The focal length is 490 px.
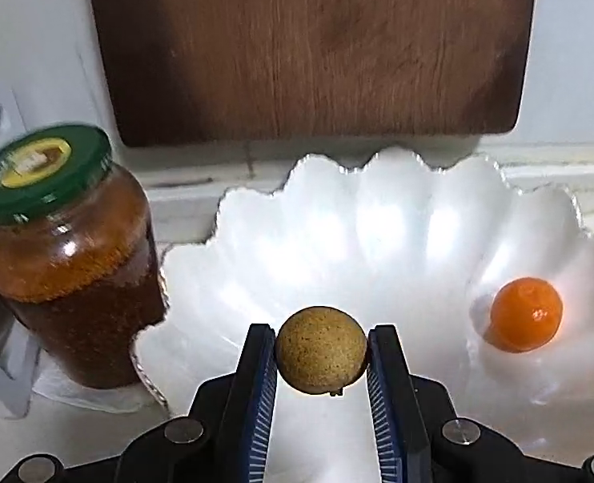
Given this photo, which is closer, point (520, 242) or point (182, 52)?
point (182, 52)

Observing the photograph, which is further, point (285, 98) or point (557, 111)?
point (557, 111)

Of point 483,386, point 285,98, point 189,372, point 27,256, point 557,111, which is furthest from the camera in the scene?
point 557,111

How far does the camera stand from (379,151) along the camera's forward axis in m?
0.343

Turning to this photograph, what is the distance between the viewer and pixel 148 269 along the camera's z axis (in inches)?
10.26

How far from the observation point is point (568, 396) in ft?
0.799

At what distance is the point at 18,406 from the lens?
0.848ft

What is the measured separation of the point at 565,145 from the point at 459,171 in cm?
10.9

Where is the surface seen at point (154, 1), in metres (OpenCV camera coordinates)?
(-0.084, -0.137, 0.253)

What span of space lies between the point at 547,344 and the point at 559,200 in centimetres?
9.6

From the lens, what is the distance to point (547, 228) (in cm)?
30.1

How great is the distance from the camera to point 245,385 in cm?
9.0

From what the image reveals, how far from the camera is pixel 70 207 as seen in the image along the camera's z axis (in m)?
0.213

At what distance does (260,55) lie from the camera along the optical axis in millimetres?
276

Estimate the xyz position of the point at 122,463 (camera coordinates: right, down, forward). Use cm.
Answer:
(-2.7, 3.4, 6.6)

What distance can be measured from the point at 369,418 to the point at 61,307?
0.172m

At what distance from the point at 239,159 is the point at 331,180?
0.073 meters

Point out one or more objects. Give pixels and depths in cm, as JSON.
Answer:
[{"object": "white scalloped bowl", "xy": [391, 214], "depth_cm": 34.6}, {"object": "green-lidded jar", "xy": [62, 254], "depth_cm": 21.8}, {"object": "round brown fruit", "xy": [322, 349], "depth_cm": 10.9}]
